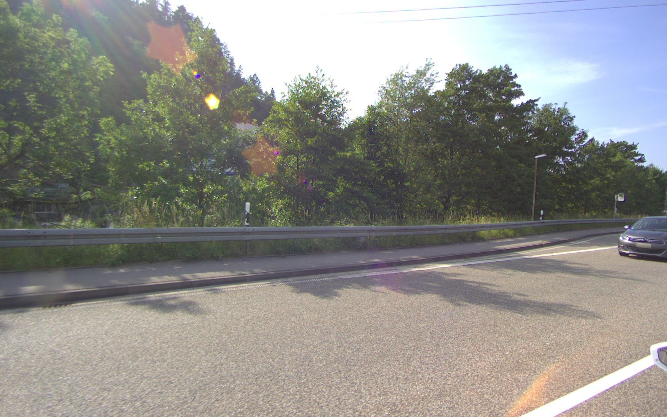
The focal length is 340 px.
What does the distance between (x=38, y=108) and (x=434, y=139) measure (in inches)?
898

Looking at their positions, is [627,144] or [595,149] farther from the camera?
[627,144]

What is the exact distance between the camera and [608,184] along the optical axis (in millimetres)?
36585

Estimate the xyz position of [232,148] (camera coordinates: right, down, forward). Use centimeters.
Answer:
(-313, -182, 1038)

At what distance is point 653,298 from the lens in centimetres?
608

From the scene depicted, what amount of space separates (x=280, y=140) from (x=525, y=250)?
32.4 feet

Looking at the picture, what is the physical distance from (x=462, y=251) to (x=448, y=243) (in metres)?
1.63

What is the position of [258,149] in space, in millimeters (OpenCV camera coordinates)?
(-2959, -2236, 13069)

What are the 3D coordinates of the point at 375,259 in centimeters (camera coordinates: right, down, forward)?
(101, 121, 887)

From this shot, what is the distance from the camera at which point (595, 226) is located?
28438 millimetres

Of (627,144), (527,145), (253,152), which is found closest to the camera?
(253,152)

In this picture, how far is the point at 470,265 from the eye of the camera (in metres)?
8.98

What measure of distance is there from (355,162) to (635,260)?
34.6ft

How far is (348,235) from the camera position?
10369 mm

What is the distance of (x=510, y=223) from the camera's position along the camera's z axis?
17.7 m

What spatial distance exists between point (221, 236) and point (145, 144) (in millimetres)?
5232

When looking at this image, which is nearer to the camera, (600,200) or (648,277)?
(648,277)

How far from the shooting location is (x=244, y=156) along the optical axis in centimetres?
1114

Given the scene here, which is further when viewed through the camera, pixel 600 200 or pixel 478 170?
pixel 600 200

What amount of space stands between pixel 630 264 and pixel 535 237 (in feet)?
21.3

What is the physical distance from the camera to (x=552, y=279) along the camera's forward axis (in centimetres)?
740

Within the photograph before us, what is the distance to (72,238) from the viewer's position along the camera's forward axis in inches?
259

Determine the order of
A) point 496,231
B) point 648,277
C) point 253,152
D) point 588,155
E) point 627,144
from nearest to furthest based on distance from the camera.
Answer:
point 648,277
point 253,152
point 496,231
point 588,155
point 627,144
